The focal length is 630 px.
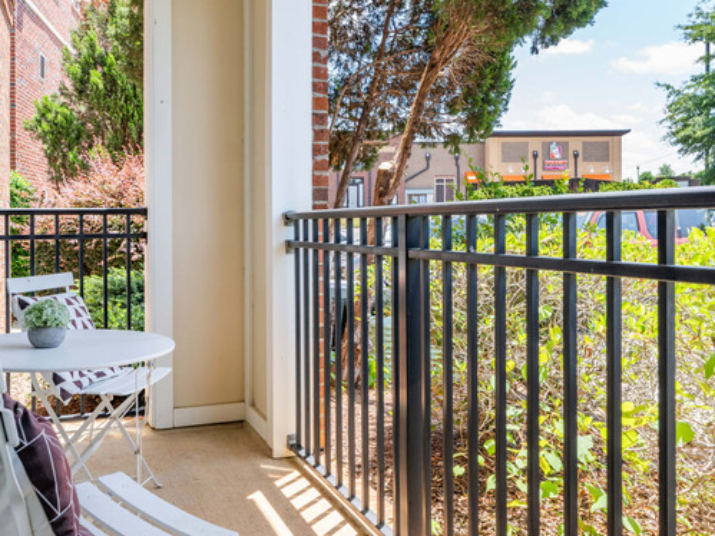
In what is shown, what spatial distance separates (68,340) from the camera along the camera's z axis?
6.91ft

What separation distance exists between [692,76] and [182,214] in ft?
11.8

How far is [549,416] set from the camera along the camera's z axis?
7.88 ft

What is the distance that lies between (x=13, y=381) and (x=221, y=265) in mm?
2478

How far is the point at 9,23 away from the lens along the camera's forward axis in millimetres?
8399

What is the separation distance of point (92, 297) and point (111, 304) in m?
0.30

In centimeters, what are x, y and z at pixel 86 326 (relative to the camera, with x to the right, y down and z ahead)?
(-129, 28, 293)

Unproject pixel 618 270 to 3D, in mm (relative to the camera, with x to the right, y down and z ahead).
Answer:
(476, 4, 1178)

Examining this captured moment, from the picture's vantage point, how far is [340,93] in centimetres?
522

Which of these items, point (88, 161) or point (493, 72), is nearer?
point (493, 72)

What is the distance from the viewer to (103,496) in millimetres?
1541

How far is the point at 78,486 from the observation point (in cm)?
164

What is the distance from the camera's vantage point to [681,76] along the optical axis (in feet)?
15.0

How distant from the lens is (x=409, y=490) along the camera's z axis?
199cm

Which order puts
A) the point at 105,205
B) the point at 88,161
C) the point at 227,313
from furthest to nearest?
1. the point at 88,161
2. the point at 105,205
3. the point at 227,313

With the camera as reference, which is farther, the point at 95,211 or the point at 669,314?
the point at 95,211

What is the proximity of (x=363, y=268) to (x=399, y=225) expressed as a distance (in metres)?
0.37

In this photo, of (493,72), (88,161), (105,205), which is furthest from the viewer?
(88,161)

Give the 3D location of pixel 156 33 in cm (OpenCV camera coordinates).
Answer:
(-108, -126, 331)

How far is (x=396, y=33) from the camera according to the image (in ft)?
17.3

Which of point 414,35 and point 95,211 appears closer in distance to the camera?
point 95,211

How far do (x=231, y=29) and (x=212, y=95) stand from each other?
1.28 ft

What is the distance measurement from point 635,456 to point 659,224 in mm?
1173
